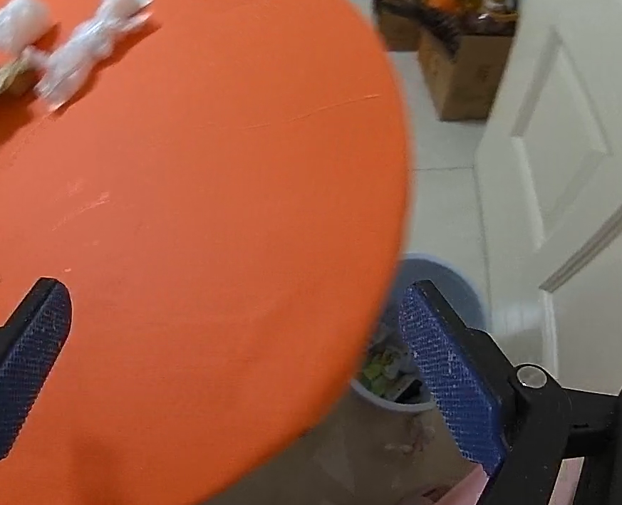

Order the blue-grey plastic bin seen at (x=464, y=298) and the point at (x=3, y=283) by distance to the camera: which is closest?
The point at (x=3, y=283)
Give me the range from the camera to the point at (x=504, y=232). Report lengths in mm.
865 millimeters
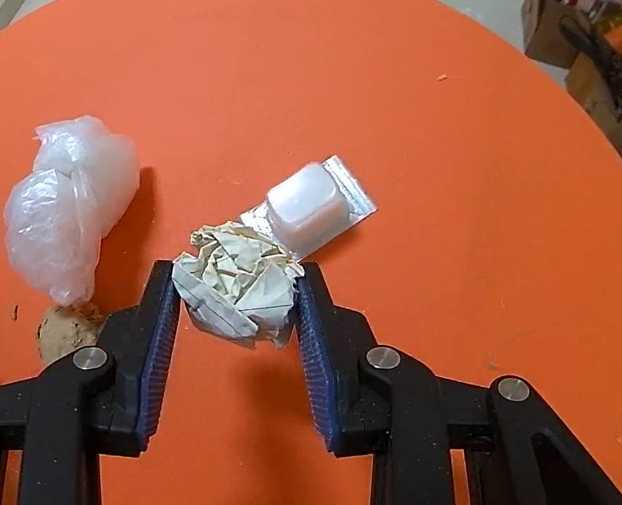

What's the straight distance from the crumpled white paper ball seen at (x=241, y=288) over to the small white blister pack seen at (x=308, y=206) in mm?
56 millimeters
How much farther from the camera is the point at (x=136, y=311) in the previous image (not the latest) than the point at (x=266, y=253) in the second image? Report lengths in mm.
84 millimeters
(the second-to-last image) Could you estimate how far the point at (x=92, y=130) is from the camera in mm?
257 millimeters
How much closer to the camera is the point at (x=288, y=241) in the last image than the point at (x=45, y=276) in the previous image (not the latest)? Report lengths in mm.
43 millimeters
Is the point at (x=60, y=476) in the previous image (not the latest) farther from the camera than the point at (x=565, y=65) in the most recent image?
No
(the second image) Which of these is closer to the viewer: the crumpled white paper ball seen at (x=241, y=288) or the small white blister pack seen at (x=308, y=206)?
The crumpled white paper ball
